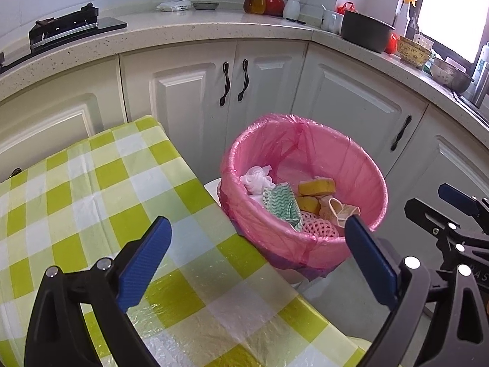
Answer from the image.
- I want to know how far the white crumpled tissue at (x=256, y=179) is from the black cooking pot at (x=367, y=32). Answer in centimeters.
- roughly 55.2 cm
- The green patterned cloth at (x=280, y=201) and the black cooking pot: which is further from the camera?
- The black cooking pot, by depth.
